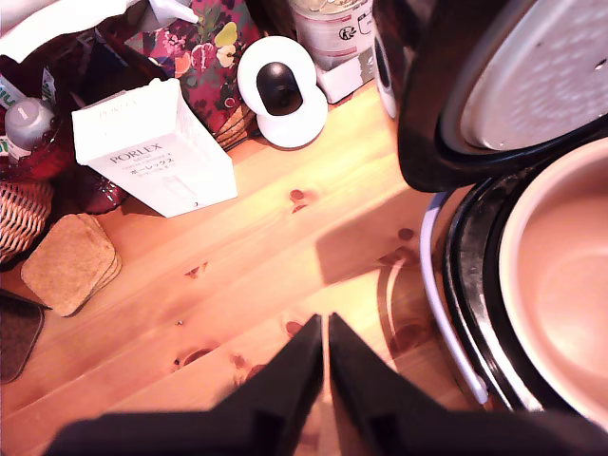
Prompt: What distance separates the point at (x=312, y=341) from the camera?
A. 7 centimeters
B. 11 centimeters
Response: B

Prompt: What distance separates the point at (x=292, y=397) from the camera?
A. 37 centimeters
B. 8 centimeters
C. 18 centimeters
D. 4 centimeters
Response: B

Prompt: What distance separates the point at (x=244, y=426) from the camera?
A. 4 centimeters
B. 3 centimeters
C. 6 centimeters
Response: C

Prompt: What distance separates the point at (x=381, y=376) from the camera?
A. 17 centimeters
B. 5 centimeters
C. 2 centimeters
D. 9 centimeters
Response: D

Prompt: What distance separates the point at (x=335, y=357) from the camera?
A. 10 centimeters
B. 6 centimeters
C. 3 centimeters
Response: A

Prompt: What distance separates the point at (x=287, y=356) from the camera?
A. 3 centimeters
B. 10 centimeters
C. 2 centimeters
D. 6 centimeters
Response: B

Prompt: Camera-to-point at (x=391, y=396) range?
A. 8 centimeters
B. 26 centimeters
C. 5 centimeters
D. 15 centimeters
Response: A

Prompt: Taking depth into account, what's the distance between the point at (x=244, y=426) and the point at (x=287, y=356)?
A. 5 centimeters
B. 7 centimeters
Response: A

